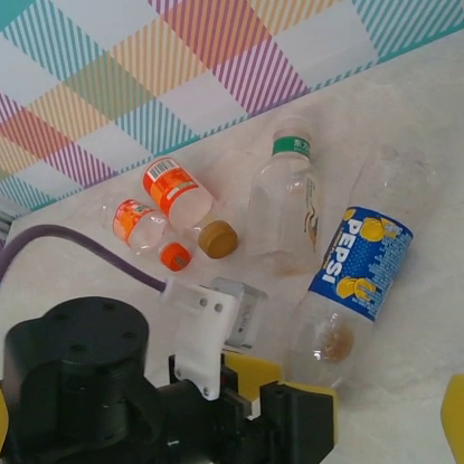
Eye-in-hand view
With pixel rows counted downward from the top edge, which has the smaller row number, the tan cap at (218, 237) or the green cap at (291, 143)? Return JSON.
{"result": "the green cap"}
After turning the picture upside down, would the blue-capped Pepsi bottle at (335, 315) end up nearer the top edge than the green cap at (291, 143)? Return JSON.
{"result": "yes"}
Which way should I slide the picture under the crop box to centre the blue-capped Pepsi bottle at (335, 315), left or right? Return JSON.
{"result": "left"}
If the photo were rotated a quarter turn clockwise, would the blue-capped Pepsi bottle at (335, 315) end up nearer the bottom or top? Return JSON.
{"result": "bottom"}
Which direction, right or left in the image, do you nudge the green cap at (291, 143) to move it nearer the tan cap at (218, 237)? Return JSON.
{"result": "left"}
